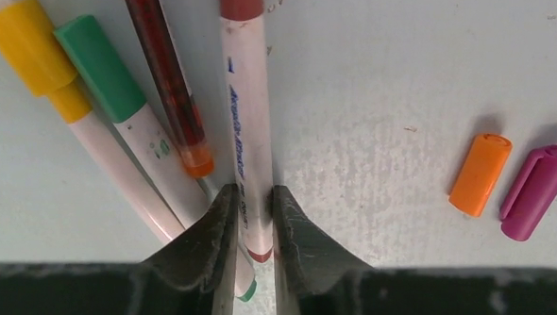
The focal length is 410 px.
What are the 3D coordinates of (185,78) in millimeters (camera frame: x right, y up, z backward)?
(-28, 23, -119)

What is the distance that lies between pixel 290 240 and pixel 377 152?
7.0cm

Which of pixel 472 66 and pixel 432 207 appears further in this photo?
pixel 432 207

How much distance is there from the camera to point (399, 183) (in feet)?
0.520

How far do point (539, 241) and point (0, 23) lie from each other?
0.219 m

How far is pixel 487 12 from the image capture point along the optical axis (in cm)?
12.6

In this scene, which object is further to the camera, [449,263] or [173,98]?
[449,263]

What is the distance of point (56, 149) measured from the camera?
0.436 ft

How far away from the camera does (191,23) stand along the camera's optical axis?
11.6 centimetres

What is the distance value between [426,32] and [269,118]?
5.6 centimetres

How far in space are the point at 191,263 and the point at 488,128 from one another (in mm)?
121

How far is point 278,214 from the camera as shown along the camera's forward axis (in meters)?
0.112

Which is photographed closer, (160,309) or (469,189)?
(160,309)

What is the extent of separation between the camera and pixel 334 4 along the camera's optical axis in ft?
0.389

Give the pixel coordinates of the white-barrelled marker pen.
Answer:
(248, 114)

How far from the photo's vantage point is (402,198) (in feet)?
0.535

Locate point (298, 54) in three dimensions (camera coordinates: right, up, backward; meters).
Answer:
(0.006, 0.032, -0.126)

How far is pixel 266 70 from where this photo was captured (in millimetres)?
119
